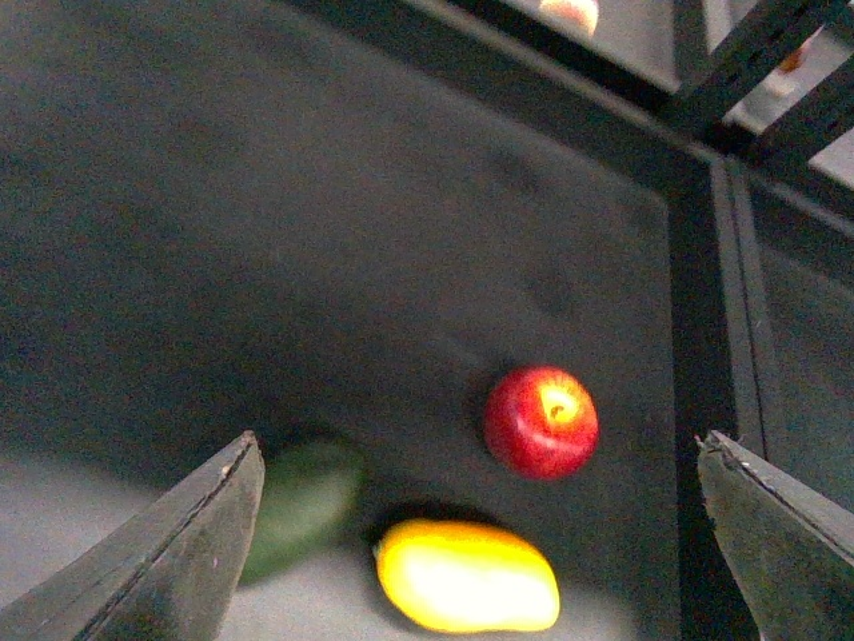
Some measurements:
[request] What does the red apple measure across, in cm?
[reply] about 8.7 centimeters
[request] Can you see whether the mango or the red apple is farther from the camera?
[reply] the red apple
